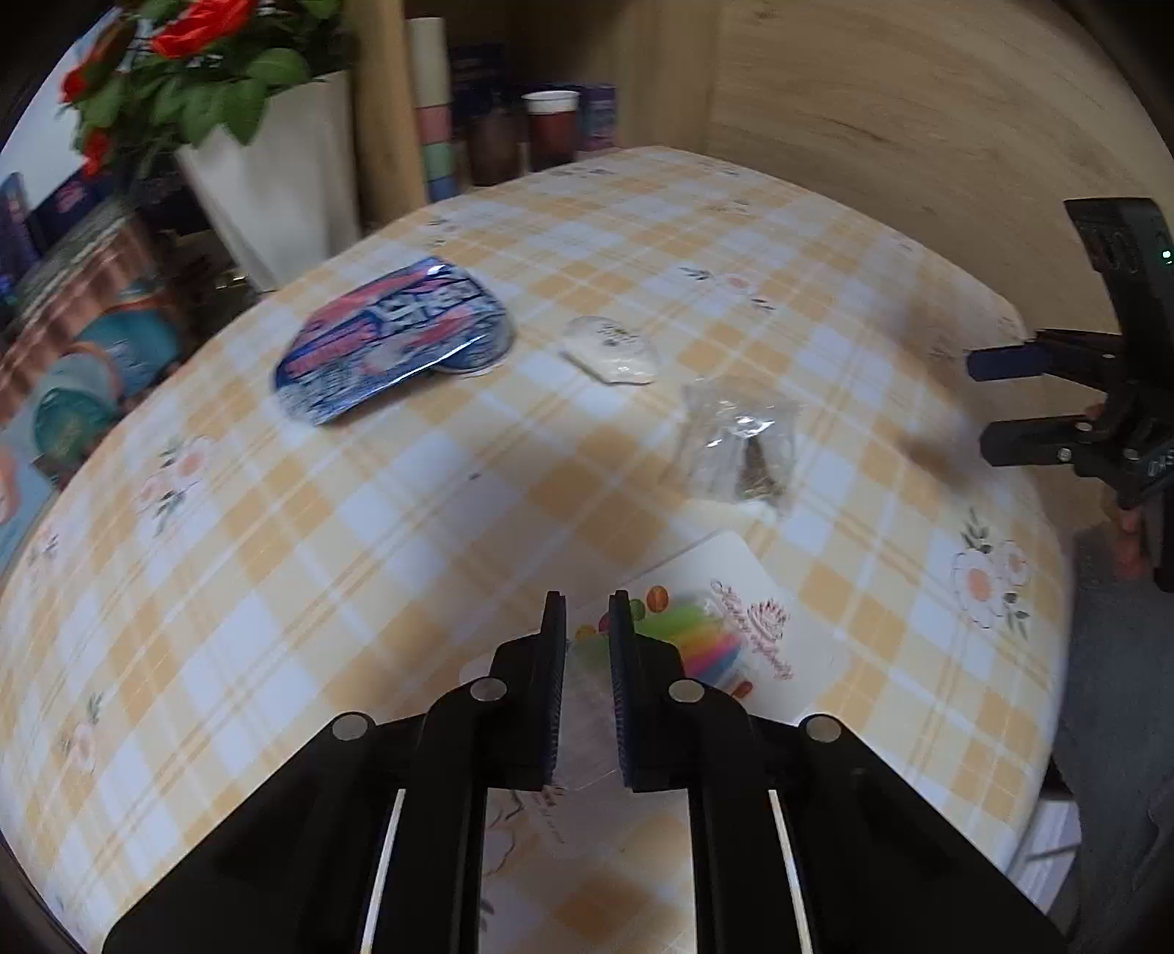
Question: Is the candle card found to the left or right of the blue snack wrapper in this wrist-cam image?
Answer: Right

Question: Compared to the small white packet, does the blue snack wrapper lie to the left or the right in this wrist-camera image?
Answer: Left

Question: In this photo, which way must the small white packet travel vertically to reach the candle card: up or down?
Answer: Down

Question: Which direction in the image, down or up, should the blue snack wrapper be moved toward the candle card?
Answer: Down

